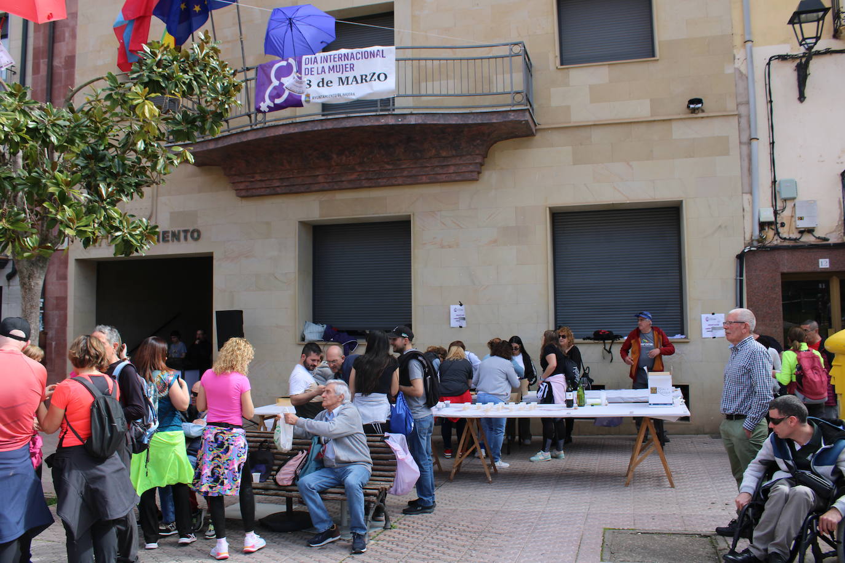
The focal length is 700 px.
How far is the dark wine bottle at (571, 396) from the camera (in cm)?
821.1
